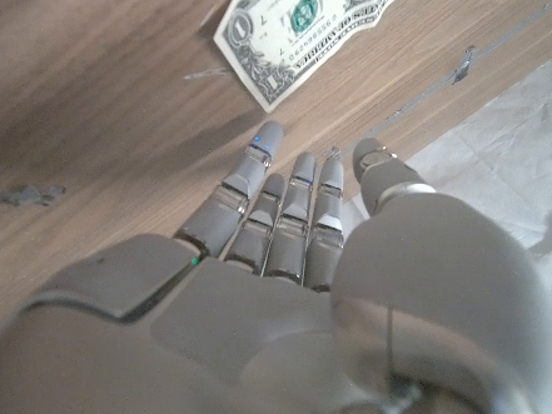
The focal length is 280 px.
Operator: Distance of the spot at pixel (128, 103) from the lens?
Options: 0.235 m | 0.124 m
Robot: 0.124 m
Operator: Camera-to-bill at (309, 28) range?
Options: 0.137 m | 0.488 m | 0.258 m
Robot: 0.137 m
Operator: What's the 3D distance the bill at (309, 28) to the spot at pixel (404, 81)?
Options: 0.101 m | 0.309 m | 0.146 m | 0.213 m
Robot: 0.146 m
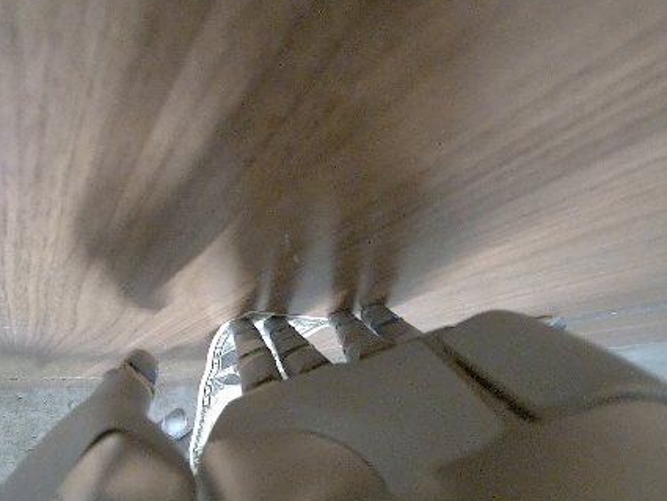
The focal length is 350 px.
Operator: Distance of the spot at pixel (382, 146) from the lens?
Options: 0.030 m | 0.019 m | 0.079 m | 0.049 m
Robot: 0.079 m
Operator: Camera-to-spot at pixel (170, 44) range?
Options: 0.142 m | 0.100 m | 0.070 m | 0.049 m
Robot: 0.049 m
Operator: What's the 3D distance the spot at pixel (51, 167) to the spot at pixel (382, 146)?
Options: 0.152 m | 0.072 m
Robot: 0.072 m
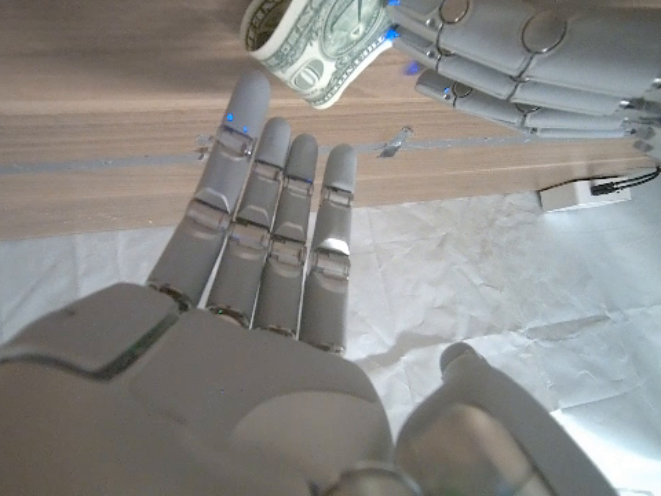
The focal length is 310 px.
Operator: Distance of the spot at pixel (624, 174) from the lens?
Options: 0.192 m | 1.189 m | 0.352 m | 0.647 m
Robot: 0.647 m
Operator: Camera-to-spot at pixel (265, 255) range?
Options: 0.268 m | 0.066 m | 0.105 m | 0.168 m
Robot: 0.105 m
Operator: What's the 3D distance the spot at pixel (547, 168) to the spot at pixel (265, 255)?
Options: 0.544 m | 1.957 m | 1.032 m
Robot: 0.544 m
